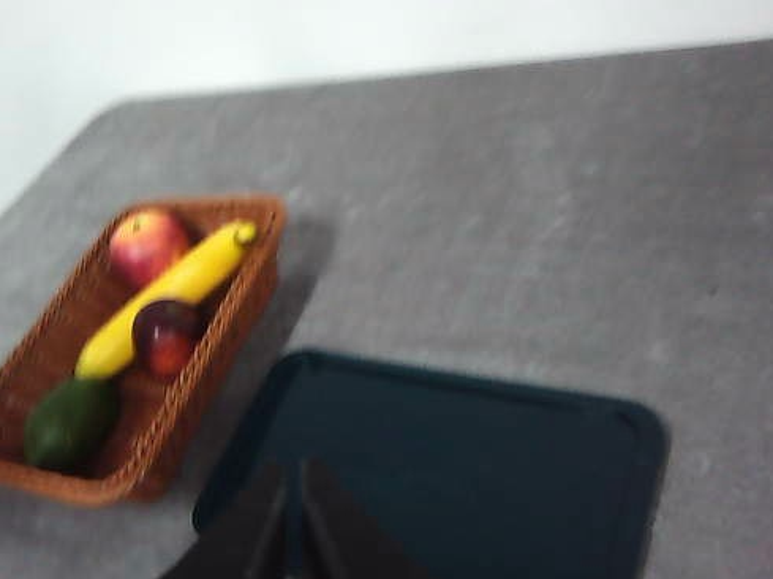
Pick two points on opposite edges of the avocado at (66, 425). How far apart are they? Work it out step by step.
Real size ≈ 6.3 cm
Edge pixels: (26, 425), (114, 425)
Size in the image = 114 - 26 = 88 px
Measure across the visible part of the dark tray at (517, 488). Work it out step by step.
Real size ≈ 26.8 cm
Edge pixels: (251, 407), (642, 554)
Size in the image = √((642 - 251)² + (554 - 407)²) = 418 px
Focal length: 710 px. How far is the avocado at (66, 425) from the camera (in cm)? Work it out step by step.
Depth = focal length × real size / size in the image = 710 × 6.3 / 88 = 50.8 cm
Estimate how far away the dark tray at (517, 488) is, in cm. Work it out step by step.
Depth = focal length × real size / size in the image = 710 × 26.8 / 418 = 45.5 cm
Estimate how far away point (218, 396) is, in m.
0.56
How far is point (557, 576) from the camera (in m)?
0.38
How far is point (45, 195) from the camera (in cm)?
90.5
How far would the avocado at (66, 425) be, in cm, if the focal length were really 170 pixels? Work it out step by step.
Depth = focal length × real size / size in the image = 170 × 6.3 / 88 = 12.2 cm
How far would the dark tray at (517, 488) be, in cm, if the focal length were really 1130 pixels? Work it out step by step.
Depth = focal length × real size / size in the image = 1130 × 26.8 / 418 = 72.4 cm
